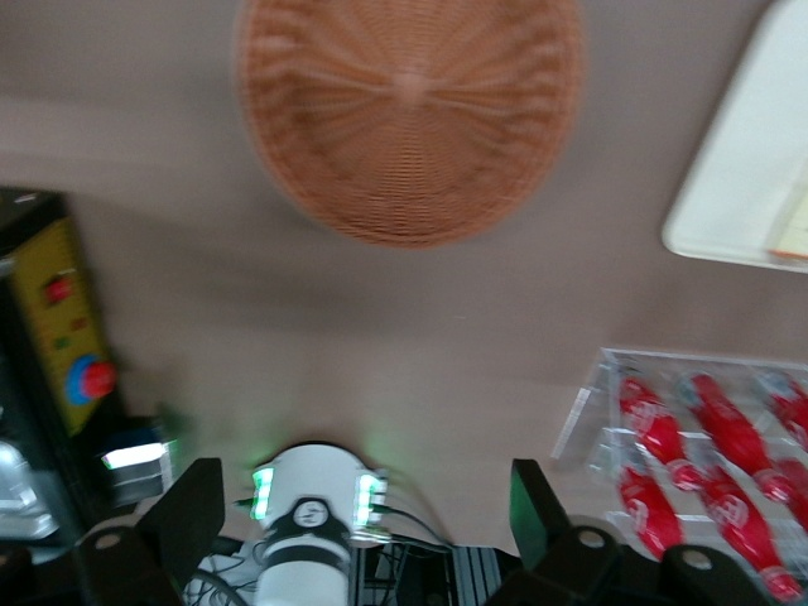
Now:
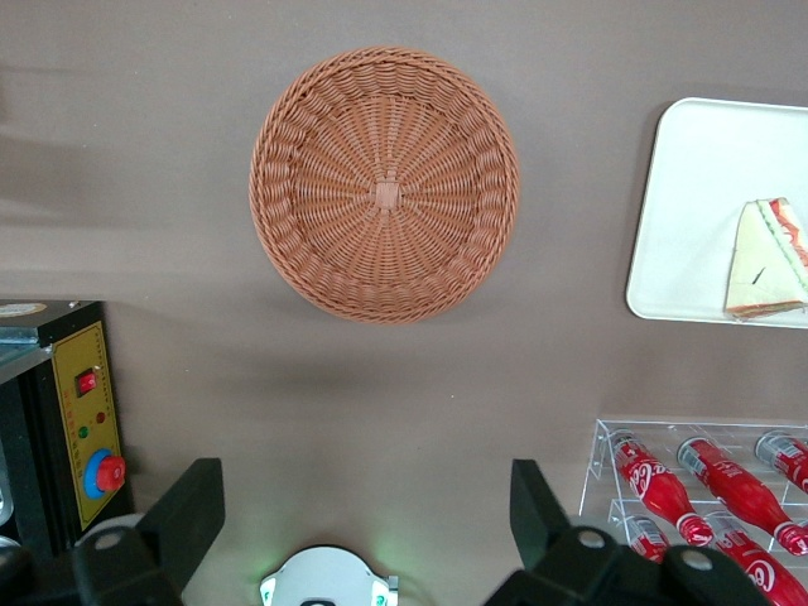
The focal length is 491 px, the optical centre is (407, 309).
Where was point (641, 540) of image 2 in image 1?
[625, 468]
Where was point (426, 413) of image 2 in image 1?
[429, 332]
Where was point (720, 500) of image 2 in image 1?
[710, 436]
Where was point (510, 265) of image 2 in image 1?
[544, 185]
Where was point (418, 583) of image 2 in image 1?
[406, 476]
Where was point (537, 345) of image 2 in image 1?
[557, 273]
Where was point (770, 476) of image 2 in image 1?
[756, 408]
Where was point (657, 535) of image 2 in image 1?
[641, 466]
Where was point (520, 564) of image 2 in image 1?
[503, 466]
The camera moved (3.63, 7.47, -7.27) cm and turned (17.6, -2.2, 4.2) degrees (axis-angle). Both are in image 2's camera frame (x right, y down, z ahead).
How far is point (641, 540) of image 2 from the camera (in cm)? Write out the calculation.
Same point in image 1: (625, 468)
Lens distortion: small
With the camera's turn undone = (625, 468) rotated by (-17.6, 2.2, -4.2) degrees = (706, 643)
Parallax in y = 643 - 540 = 103 px
Pixels from centre = 643 - 309 = 334 px
Depth = (focal length * move down - pixels from centre * move ahead) / parallax = (491 * 7.47 - 334 * (-7.27)) / 103 = (3667.77 - (-2428.18)) / 103 = 6095.95 / 103 = 59.2 cm
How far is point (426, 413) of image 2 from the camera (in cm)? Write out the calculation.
Same point in image 1: (429, 332)
Lens distortion: small
With the camera's turn undone = (429, 332) rotated by (-17.6, 2.2, -4.2) degrees = (458, 488)
Parallax in y = 488 - 413 = 75 px
Pixels from centre = 488 - 309 = 179 px
Depth = (focal length * move down - pixels from centre * move ahead) / parallax = (491 * 7.47 - 179 * (-7.27)) / 75 = (3667.77 - (-1301.33)) / 75 = 4969.1 / 75 = 66.3 cm
